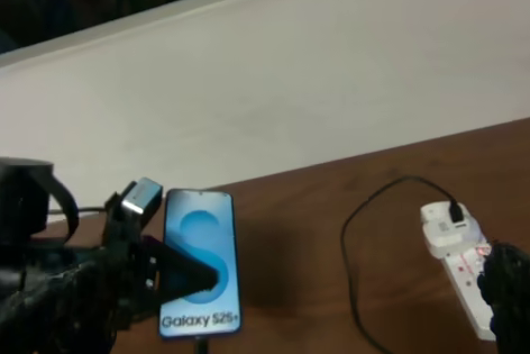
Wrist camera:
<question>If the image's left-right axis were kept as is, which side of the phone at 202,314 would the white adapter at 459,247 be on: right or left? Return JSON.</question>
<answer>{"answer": "right"}</answer>
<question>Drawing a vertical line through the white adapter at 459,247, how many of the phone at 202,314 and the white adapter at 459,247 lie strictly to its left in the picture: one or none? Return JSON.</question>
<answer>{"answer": "one"}</answer>
